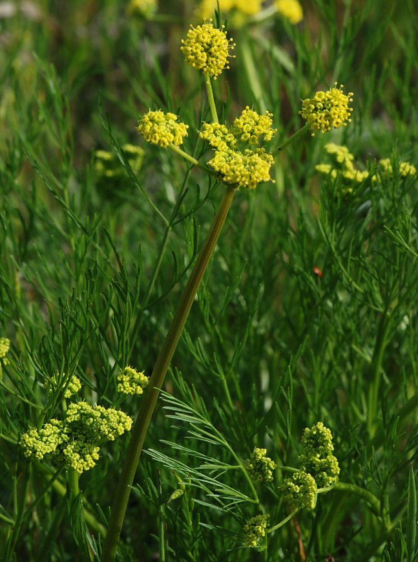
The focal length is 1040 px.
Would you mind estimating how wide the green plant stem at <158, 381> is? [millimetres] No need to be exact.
approximately 3 millimetres
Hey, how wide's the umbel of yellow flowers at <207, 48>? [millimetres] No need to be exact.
approximately 14 millimetres
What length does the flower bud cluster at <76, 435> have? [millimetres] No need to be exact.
approximately 28 millimetres
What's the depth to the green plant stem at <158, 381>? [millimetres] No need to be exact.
approximately 261 millimetres
